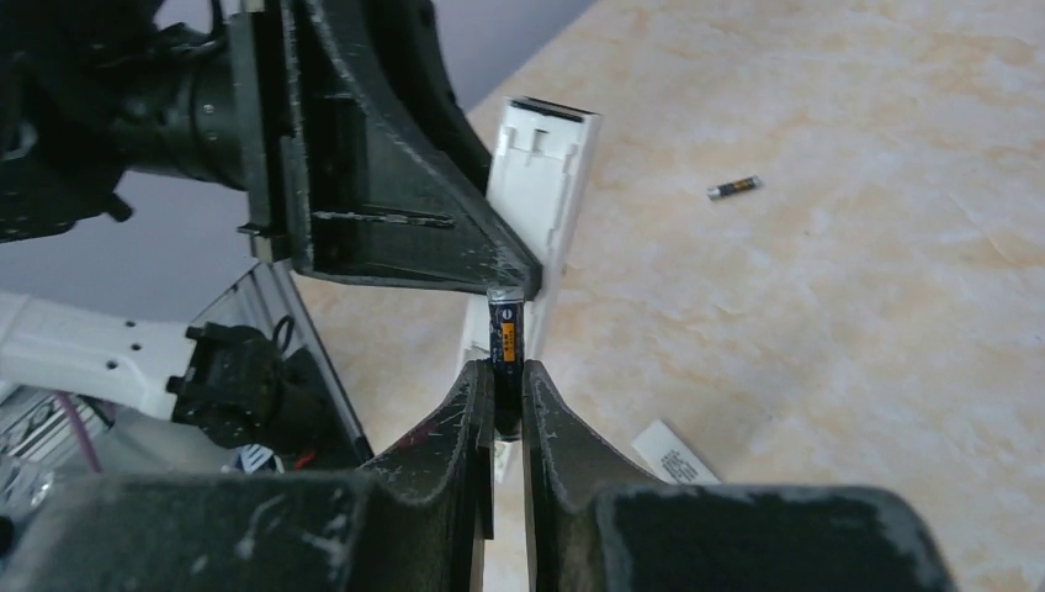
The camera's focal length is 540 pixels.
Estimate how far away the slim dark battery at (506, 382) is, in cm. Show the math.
Physical size ≈ 4.0 cm
Opposite edges: (506, 287), (506, 440)
Size in pixels = 440 - 287 = 153 px
Depth = focal length · physical size / size in pixels = 540 · 4.0 / 153 = 14.1 cm
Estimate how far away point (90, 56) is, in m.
0.20
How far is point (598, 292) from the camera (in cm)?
47.6
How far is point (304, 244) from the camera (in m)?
0.18
